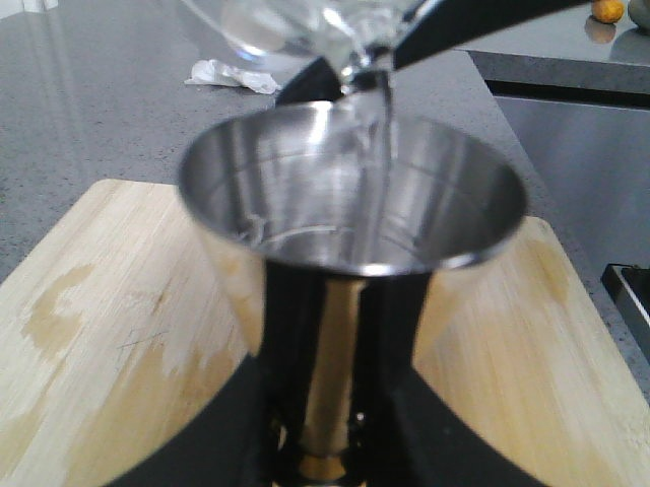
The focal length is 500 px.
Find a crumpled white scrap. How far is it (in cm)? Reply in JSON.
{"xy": [229, 74], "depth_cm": 49.2}
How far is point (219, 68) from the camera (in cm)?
49.8
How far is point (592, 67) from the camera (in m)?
0.679
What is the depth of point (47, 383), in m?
0.186
